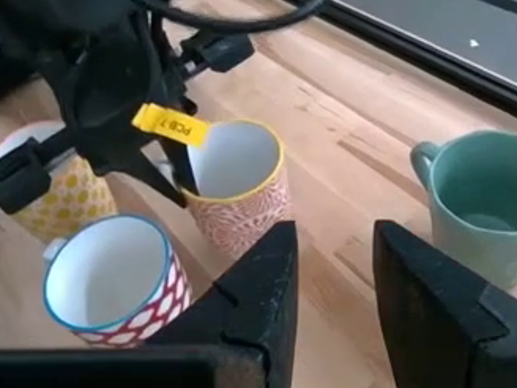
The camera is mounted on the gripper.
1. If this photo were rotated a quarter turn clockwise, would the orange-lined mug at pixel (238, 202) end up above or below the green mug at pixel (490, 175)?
above
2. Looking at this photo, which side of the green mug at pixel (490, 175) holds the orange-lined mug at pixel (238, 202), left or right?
left
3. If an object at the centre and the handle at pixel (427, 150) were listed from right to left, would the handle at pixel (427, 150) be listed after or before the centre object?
before
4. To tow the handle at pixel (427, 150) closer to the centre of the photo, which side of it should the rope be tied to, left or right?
left
